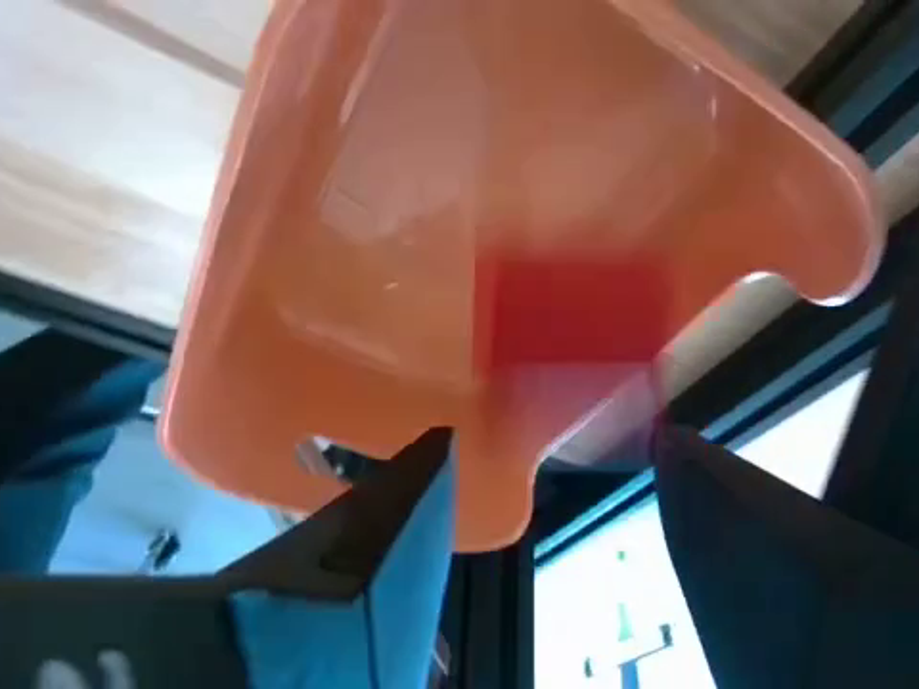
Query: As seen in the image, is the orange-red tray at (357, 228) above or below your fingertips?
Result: above
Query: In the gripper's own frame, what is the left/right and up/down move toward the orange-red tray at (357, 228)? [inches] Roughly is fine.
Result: left by 2, then up by 1
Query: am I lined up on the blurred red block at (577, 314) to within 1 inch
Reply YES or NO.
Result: YES
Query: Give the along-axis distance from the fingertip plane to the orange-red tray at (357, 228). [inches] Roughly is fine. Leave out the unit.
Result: 3
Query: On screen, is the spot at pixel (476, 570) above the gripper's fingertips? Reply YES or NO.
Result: NO
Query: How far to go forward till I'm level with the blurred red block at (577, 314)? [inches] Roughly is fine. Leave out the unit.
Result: 3
